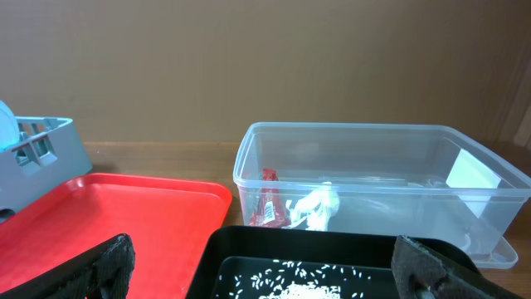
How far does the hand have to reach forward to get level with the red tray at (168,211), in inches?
10.1 inches
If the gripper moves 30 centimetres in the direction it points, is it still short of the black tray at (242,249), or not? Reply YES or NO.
NO
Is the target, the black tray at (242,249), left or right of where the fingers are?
Left
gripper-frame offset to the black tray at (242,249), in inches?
Left: 1.0 inches, then down: 6.8 inches, then forward: 6.8 inches
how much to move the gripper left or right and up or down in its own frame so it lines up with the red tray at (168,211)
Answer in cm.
Left: 14.3 centimetres, then down: 18.2 centimetres
